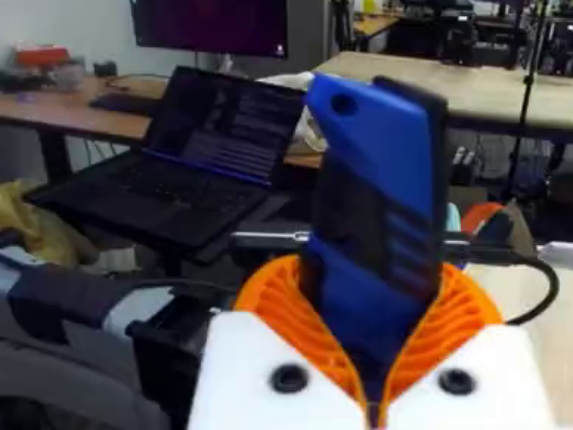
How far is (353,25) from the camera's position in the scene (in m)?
3.02

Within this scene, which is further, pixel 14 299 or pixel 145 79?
pixel 145 79

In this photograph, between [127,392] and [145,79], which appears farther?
[145,79]

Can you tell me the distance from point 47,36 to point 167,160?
1.36 m

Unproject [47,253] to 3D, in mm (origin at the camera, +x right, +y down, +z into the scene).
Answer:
(-656, 108, 1607)

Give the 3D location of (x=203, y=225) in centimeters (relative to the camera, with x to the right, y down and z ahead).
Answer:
(-13.1, 1.7, 89.7)

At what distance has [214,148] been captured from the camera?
1.04m

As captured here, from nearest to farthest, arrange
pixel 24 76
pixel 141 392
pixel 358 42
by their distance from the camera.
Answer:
pixel 141 392 < pixel 24 76 < pixel 358 42

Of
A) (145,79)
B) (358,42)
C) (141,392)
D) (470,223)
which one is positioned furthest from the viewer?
(358,42)

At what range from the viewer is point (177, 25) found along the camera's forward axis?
5.909 feet

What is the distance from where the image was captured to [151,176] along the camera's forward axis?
103.7cm

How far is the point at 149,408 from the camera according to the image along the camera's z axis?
1.260 feet

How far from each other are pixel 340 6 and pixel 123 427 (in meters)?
2.73

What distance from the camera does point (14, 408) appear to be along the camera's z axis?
1.58 metres

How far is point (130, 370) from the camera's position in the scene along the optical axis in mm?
379

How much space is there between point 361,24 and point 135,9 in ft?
5.64

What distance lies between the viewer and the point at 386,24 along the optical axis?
321.0cm

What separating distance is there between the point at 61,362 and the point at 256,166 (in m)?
0.62

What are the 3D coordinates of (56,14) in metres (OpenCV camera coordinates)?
(-0.839, -0.745, 2.154)

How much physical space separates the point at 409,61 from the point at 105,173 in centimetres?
196.6

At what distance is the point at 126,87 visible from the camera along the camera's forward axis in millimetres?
2064

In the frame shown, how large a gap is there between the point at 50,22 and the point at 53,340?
2033 millimetres

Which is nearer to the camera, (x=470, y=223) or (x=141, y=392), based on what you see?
(x=141, y=392)
